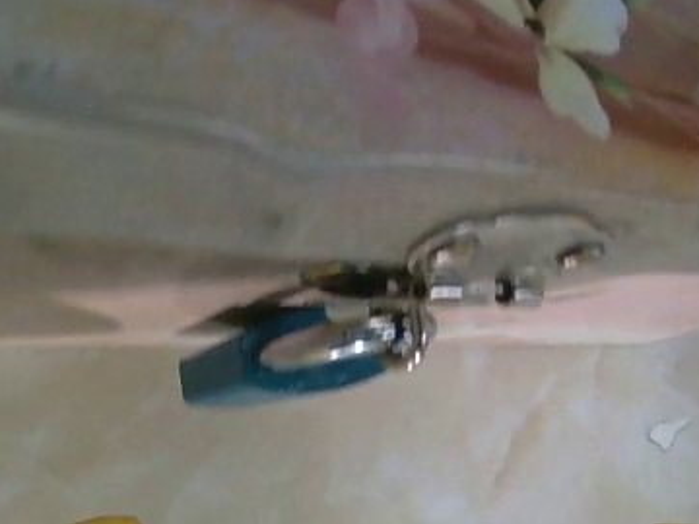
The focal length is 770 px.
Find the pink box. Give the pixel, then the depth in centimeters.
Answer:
(131, 22), 4.9 centimeters

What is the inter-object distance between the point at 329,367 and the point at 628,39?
0.049 metres

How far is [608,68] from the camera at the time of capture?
0.073m

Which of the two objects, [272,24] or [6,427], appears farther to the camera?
[6,427]

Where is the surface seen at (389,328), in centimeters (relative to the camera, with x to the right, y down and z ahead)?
(0.5, 0.7, 8.5)

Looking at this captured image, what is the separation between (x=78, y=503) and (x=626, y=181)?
93mm

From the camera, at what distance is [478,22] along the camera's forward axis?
0.066m

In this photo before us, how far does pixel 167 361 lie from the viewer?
130mm

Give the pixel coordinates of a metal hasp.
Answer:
(509,245)

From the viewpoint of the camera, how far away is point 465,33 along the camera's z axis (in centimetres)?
6.5

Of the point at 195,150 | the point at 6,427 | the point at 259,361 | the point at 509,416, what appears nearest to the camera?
the point at 195,150

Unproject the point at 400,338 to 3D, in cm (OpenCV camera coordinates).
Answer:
(0.6, 0.9, 8.6)

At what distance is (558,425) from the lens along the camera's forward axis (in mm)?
168

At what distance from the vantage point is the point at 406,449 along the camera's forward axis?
14.8 cm

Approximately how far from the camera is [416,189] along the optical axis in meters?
0.062

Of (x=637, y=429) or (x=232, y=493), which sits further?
(x=637, y=429)

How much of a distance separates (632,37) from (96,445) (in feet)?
0.317

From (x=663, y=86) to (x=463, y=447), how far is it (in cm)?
9.6

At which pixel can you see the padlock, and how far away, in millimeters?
(251, 365), 95 millimeters

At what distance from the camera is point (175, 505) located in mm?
124
